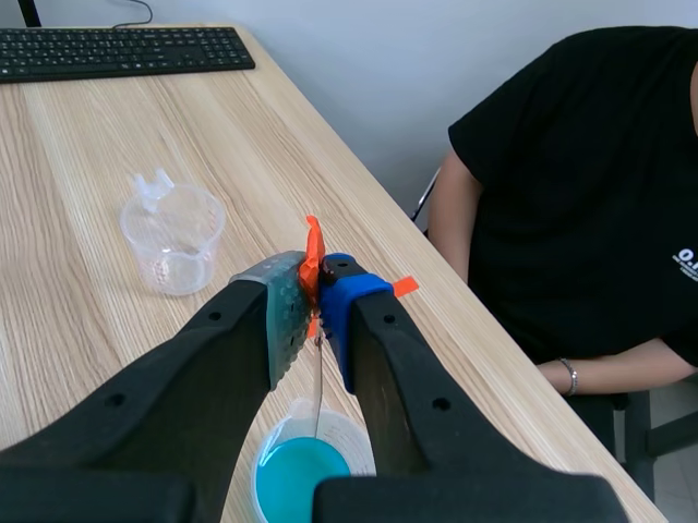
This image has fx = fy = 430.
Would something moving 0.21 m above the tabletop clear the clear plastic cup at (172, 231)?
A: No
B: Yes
B
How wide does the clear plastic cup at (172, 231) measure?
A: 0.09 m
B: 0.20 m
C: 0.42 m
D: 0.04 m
A
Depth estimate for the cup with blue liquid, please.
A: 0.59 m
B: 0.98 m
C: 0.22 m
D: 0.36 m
D
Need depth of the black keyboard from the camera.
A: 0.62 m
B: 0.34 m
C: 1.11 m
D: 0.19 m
A
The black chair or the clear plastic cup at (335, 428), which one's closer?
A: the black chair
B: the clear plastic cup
B
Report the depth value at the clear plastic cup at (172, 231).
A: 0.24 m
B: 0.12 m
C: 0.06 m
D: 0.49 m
D
